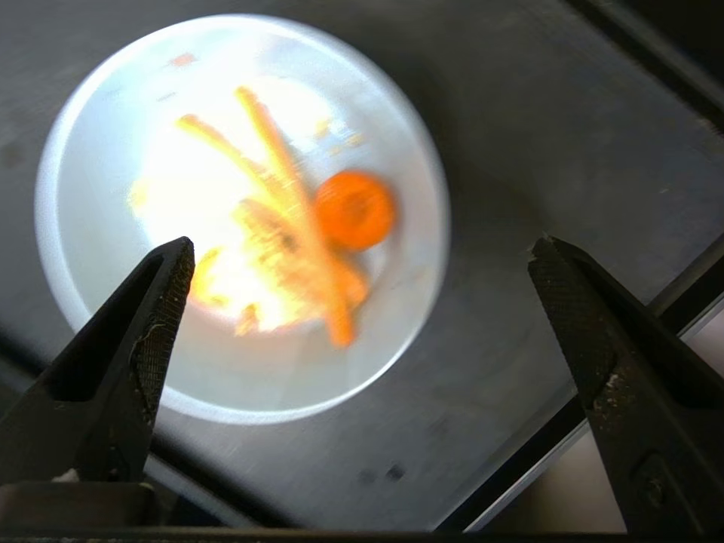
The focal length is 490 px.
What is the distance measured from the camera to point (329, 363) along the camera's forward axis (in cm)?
18.4

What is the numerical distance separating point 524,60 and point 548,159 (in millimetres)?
37

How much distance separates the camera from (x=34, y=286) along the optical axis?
0.655 ft

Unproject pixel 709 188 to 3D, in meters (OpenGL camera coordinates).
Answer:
(0.131, 0.031, -0.192)

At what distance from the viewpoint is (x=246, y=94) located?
0.172 meters

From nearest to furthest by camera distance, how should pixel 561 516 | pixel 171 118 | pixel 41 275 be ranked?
pixel 171 118 < pixel 41 275 < pixel 561 516

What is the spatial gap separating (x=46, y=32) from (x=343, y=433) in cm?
20.3

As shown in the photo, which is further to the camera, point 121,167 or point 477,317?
point 477,317

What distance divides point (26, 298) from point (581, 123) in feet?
0.785

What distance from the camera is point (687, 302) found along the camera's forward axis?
0.198 m

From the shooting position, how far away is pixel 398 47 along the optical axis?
7.04 inches

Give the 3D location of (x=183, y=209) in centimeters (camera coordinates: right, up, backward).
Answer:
(-7.0, 2.4, -18.5)

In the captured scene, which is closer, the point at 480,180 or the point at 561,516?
the point at 480,180

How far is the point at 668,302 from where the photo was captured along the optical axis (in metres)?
0.201

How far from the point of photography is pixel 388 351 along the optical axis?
0.572 feet

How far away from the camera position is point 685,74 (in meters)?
0.182

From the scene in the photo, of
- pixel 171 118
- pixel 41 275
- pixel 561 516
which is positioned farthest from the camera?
pixel 561 516

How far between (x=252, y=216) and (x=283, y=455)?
0.114 meters

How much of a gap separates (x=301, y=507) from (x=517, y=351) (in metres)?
0.126

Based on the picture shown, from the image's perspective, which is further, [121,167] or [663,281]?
[663,281]

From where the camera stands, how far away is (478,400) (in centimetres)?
21.4

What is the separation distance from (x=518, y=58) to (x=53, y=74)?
17.5 centimetres

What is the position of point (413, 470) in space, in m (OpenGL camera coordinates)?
(0.023, -0.092, -0.225)
